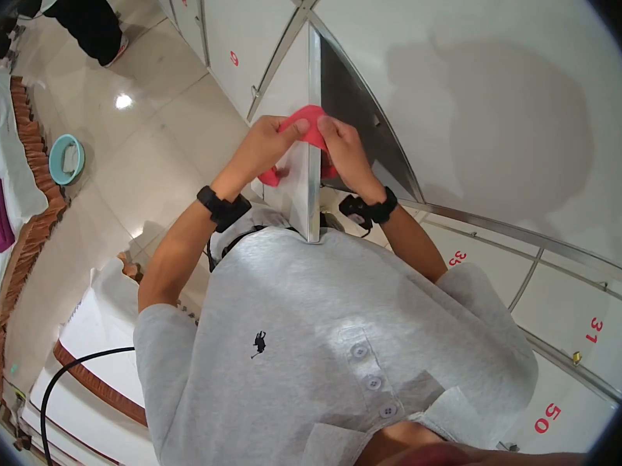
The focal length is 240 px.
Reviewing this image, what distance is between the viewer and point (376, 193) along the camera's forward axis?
35.4cm

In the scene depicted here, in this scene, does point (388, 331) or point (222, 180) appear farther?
point (222, 180)

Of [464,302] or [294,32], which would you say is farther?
[294,32]

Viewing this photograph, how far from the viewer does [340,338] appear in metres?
0.205

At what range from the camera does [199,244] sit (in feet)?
1.027

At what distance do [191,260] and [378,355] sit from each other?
0.274 m

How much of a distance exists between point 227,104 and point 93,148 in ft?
3.011

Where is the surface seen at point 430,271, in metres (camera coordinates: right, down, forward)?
(0.210, 0.069, 0.378)

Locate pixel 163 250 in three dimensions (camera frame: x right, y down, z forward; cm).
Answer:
(-20.9, 2.7, 29.3)

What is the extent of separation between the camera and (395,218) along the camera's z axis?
36.5cm

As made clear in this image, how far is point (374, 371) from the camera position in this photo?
0.174m

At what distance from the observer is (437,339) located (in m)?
0.197

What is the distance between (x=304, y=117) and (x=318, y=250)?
19.3 cm

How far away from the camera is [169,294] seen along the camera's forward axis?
0.302 metres

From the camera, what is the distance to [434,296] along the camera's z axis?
27.6 centimetres

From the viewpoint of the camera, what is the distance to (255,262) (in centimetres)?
35.7

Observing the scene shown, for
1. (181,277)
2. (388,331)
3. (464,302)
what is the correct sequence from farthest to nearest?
1. (181,277)
2. (464,302)
3. (388,331)

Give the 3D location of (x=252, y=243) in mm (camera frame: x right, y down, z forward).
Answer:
(-89, 16, 356)

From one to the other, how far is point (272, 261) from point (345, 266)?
106 mm

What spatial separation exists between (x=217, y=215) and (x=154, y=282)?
14.5 cm

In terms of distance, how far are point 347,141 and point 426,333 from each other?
0.268 m

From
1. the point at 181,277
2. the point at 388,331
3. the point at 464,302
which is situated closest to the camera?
the point at 388,331
